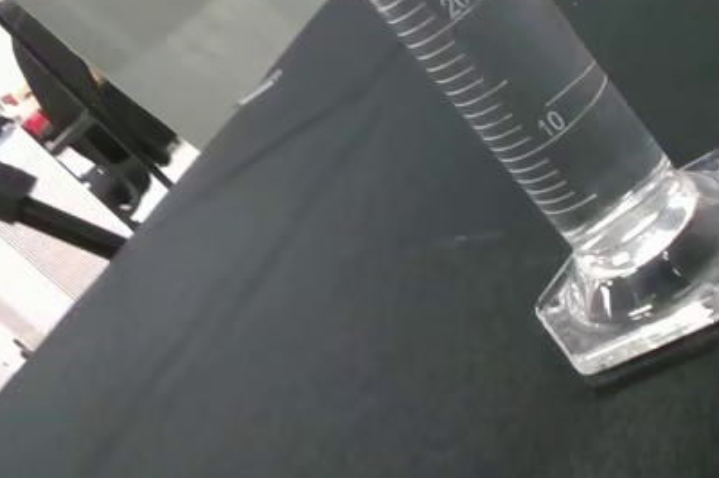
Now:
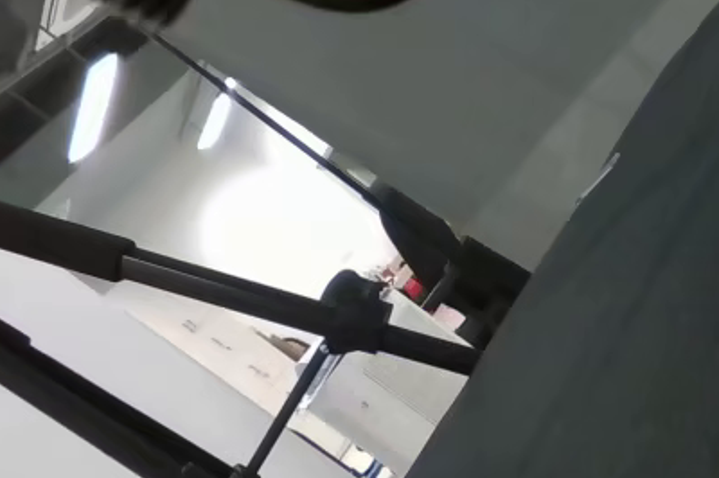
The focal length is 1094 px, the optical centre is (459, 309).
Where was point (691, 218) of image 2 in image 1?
[332, 176]
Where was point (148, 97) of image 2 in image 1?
out of view
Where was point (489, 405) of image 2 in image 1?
[131, 300]
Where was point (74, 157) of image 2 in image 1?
out of view
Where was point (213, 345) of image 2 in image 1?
out of view
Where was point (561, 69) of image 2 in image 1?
out of view
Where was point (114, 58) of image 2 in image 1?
out of view
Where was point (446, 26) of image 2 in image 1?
out of view
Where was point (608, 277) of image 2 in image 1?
[256, 206]
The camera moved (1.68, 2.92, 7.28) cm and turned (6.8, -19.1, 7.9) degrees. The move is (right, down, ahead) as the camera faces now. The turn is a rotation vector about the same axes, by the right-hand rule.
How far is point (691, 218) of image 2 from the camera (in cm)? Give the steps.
In image 1: (332, 176)
Lens distortion: small
Corrected for the turn = (332, 176) rotated by (-6.8, 19.1, -7.9) degrees = (692, 300)
Parallax in y = 300 - 218 = 82 px
Pixels from centre = 300 - 309 = -9 px
Depth = (focal length · move down - pixels from centre · move ahead) / parallax = (1094 · 2.92 - (-9) · 7.28) / 82 = (3194.48 - (-65.52)) / 82 = 3260 / 82 = 39.8 cm
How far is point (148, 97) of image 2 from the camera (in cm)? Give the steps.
In image 1: out of view, so can't triangulate
Estimated depth ≈ 688.9 cm
